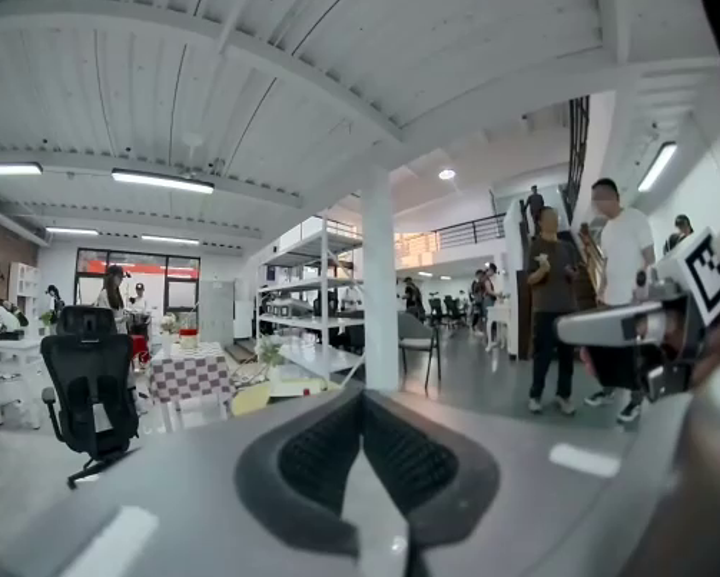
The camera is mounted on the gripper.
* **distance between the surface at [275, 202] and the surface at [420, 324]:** 2.57m
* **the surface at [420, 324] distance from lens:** 2.16m
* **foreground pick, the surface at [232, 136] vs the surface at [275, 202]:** The surface at [232, 136]
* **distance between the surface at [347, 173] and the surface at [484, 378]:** 2.92m
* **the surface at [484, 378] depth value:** 2.22m
